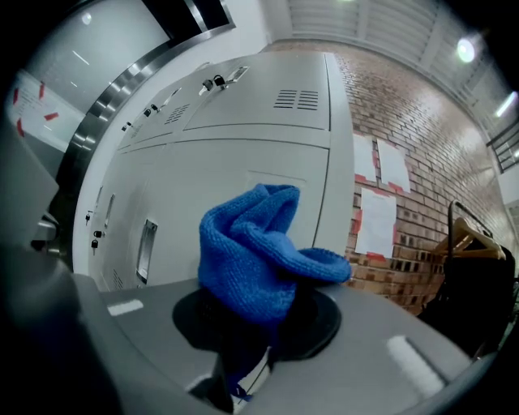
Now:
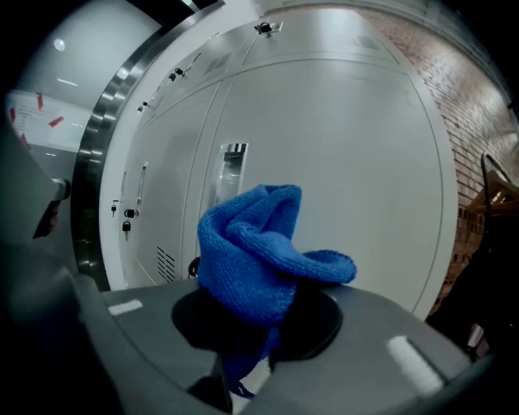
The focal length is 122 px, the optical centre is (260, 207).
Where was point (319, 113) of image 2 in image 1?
[195, 214]
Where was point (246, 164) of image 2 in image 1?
[154, 240]
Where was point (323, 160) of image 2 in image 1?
[186, 256]
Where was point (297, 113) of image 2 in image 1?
[184, 210]
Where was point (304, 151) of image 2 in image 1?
[179, 246]
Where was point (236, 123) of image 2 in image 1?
[156, 202]
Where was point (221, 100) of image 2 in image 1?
[157, 170]
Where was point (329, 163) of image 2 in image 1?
[189, 259]
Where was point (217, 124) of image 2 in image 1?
[149, 195]
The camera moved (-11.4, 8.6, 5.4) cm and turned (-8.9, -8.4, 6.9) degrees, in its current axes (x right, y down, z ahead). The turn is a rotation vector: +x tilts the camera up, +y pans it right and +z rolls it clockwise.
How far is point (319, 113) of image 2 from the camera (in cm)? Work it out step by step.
Same point in image 1: (195, 214)
Lens distortion: too large to triangulate
Depth by eye ≈ 9.5 cm
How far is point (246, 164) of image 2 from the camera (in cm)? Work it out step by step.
Same point in image 1: (154, 240)
Lens distortion: too large to triangulate
Depth by eye ≈ 12.1 cm
